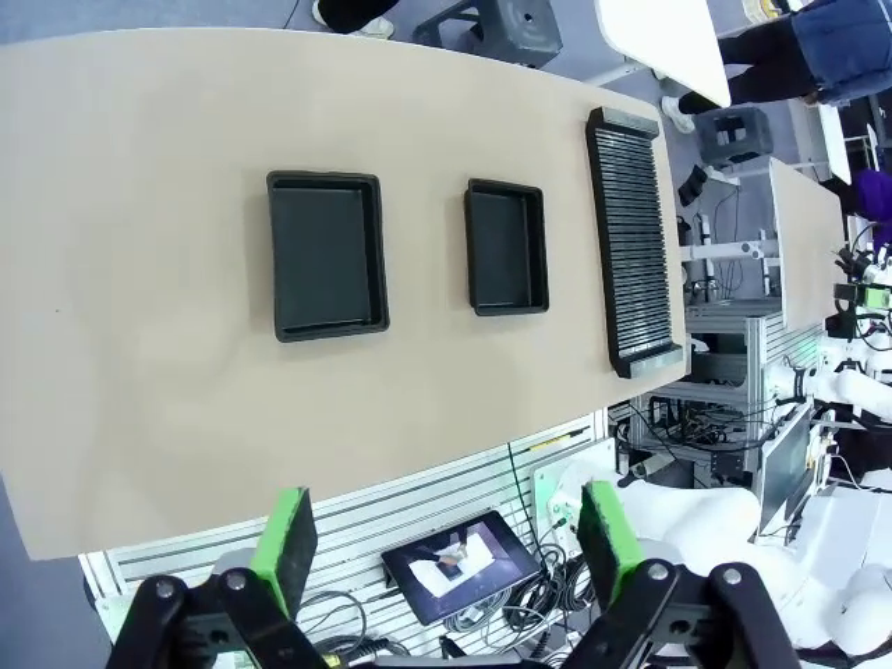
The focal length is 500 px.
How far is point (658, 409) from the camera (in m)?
2.137
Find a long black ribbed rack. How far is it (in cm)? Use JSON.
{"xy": [618, 135], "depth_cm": 83.9}
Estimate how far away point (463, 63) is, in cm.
67.5
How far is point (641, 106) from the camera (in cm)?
91.8
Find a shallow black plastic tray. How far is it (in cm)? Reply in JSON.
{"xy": [329, 286], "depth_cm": 58.8}
